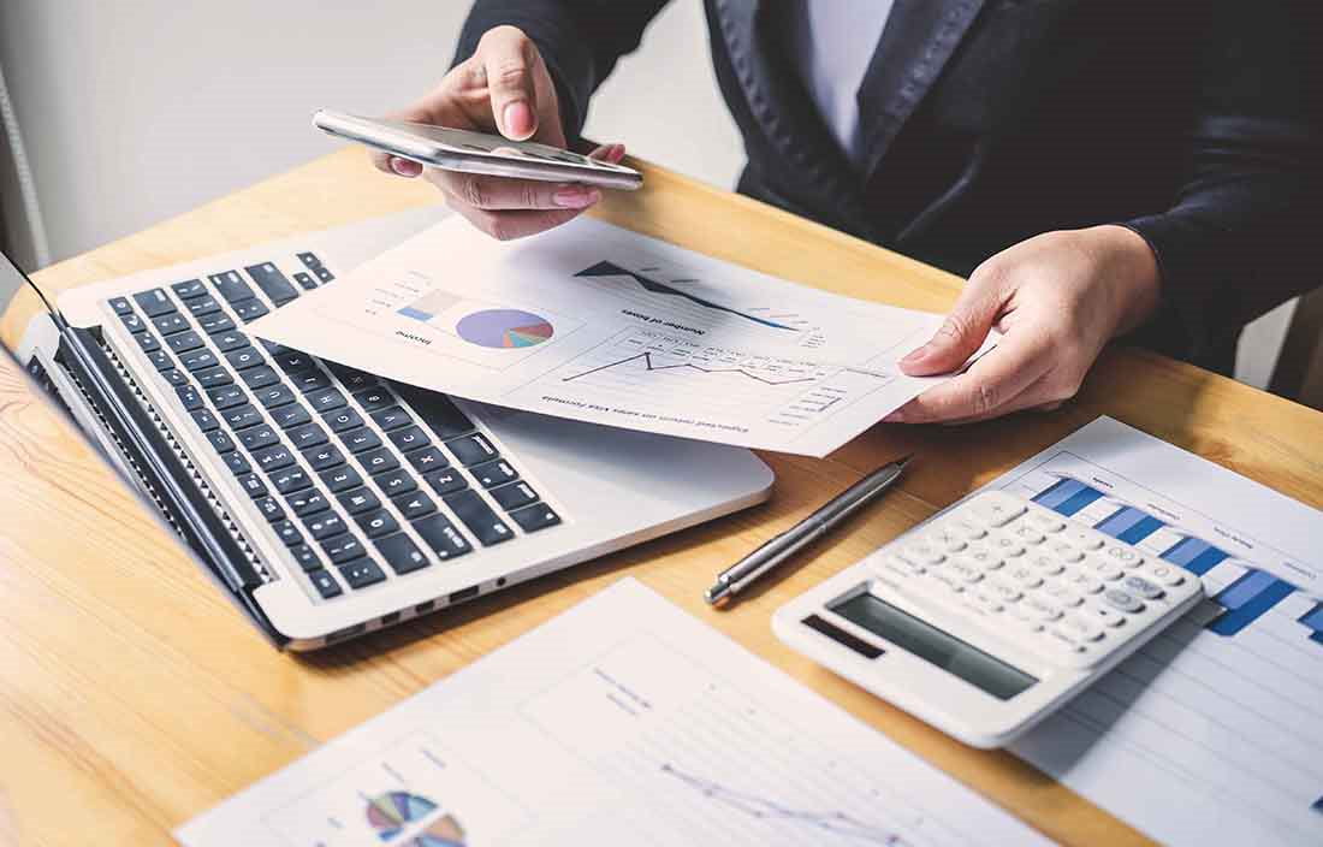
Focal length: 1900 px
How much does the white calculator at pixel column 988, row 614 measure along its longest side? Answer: 168 mm
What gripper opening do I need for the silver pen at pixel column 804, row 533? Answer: 10 mm
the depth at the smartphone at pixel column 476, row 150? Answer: 878 mm
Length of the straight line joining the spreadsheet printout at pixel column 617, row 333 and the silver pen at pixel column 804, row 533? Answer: 158 mm
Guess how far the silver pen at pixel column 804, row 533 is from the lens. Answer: 818 mm
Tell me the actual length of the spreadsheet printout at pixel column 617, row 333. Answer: 326 mm
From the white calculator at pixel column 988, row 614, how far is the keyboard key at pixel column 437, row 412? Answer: 272 mm
